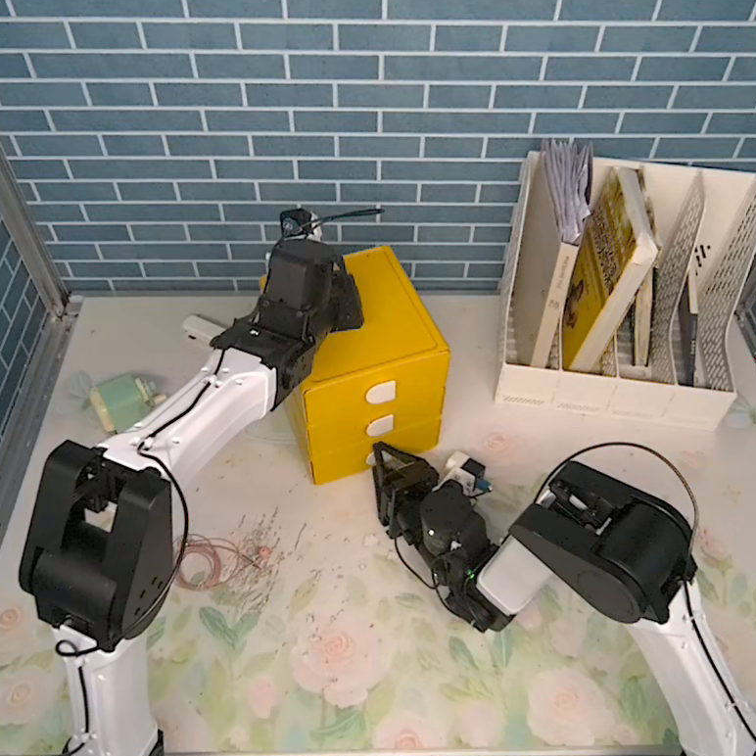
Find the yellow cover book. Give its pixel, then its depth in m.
(615, 250), 0.979 m
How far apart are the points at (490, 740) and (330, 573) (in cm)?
26.7
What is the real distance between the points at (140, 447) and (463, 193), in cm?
72.9
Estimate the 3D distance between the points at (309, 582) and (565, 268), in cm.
50.5
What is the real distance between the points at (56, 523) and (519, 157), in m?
0.816
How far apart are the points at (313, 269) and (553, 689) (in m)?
0.560
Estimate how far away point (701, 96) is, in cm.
99.8
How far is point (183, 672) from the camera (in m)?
0.842
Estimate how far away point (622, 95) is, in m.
0.987
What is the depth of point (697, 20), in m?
0.916
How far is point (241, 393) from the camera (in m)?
0.623
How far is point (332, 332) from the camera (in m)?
0.838
